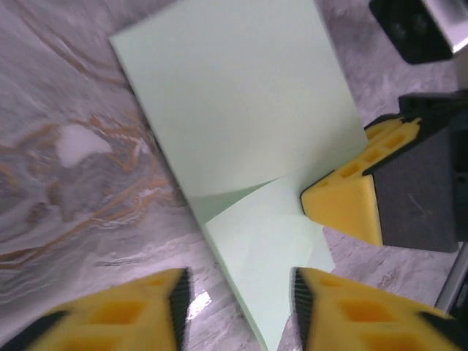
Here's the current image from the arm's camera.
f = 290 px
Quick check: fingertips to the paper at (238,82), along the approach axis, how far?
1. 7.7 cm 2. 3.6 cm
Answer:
1
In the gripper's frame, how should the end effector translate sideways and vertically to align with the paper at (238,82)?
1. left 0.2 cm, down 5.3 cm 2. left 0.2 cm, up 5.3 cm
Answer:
2
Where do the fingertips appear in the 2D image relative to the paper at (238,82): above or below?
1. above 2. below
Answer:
2
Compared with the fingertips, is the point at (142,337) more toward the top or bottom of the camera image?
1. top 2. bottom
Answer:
2
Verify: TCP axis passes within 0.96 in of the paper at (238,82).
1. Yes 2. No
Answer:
2
